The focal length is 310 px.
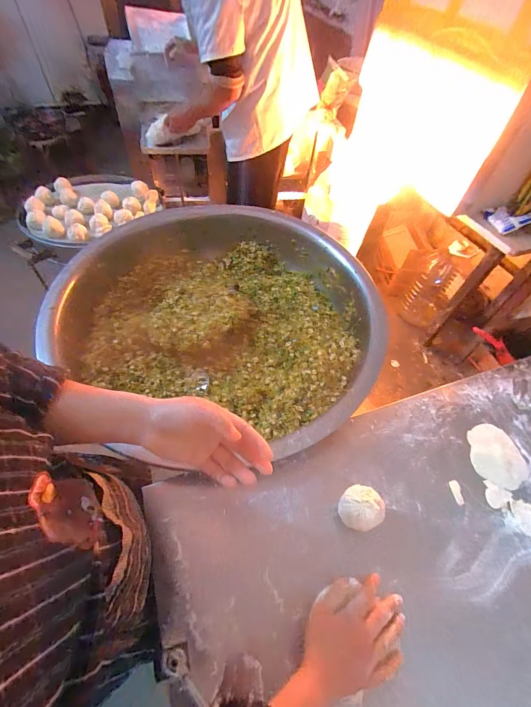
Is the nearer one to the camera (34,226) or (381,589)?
(381,589)

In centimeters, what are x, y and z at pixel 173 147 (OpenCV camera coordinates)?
(-46.2, -103.7, 154.9)

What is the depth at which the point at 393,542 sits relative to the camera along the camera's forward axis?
0.487 m

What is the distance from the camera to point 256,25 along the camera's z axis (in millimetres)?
1145

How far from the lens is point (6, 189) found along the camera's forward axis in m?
1.969

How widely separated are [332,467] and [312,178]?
5.930 feet

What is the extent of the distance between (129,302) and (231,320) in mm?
331

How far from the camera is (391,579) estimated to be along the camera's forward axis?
0.458 metres

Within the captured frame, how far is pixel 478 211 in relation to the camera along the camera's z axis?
1.450 meters

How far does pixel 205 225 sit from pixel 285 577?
0.839 meters

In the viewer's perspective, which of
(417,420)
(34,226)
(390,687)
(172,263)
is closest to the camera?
(390,687)

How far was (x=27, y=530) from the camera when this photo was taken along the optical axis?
0.231 meters

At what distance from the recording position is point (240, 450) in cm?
33.9

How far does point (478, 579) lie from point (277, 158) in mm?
1564

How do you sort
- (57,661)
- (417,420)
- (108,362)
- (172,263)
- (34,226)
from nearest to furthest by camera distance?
(57,661)
(417,420)
(108,362)
(172,263)
(34,226)

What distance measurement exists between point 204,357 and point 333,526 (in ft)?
1.444

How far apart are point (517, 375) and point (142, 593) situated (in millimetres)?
833

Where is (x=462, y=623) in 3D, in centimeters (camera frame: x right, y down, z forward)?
(27.8, 38.3, 43.5)

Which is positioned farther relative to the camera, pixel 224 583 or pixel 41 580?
pixel 224 583

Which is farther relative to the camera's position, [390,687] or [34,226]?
[34,226]

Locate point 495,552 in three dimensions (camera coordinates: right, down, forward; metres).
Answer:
(0.366, 0.318, 0.490)

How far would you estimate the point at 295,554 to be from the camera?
0.473 meters

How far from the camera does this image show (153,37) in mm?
1530
